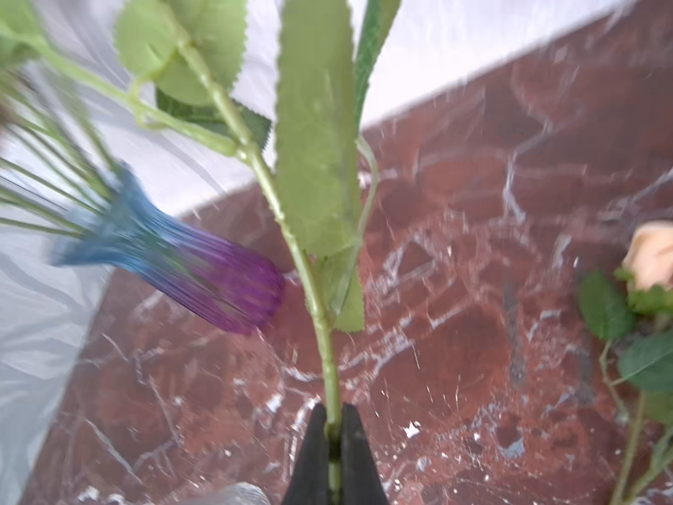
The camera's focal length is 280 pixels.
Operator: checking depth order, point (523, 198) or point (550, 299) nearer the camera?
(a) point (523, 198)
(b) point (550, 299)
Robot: (b)
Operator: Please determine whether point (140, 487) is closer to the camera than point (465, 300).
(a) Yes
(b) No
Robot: (b)
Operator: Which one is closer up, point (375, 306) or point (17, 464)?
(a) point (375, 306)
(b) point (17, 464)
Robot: (a)
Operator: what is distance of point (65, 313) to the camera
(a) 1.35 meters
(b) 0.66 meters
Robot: (b)
